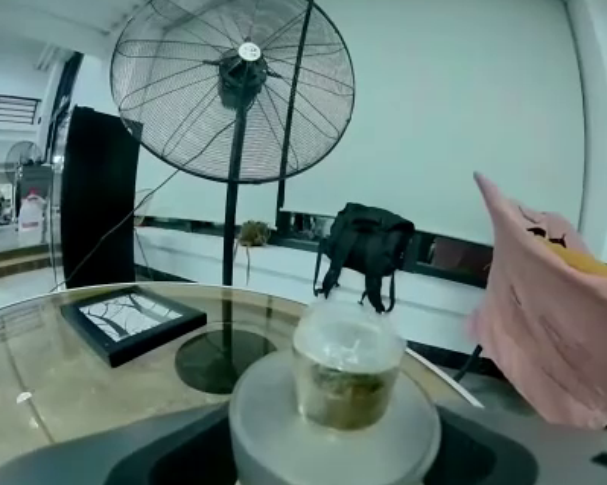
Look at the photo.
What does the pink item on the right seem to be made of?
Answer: Soft fabric
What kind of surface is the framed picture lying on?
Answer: It is lying on a round, shiny tabletop.
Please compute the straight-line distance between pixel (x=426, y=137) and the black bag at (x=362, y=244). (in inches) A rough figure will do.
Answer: 29
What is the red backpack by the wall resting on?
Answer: The backpack is black, not red; it's on a ledge.
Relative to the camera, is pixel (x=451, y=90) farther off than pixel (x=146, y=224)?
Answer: no
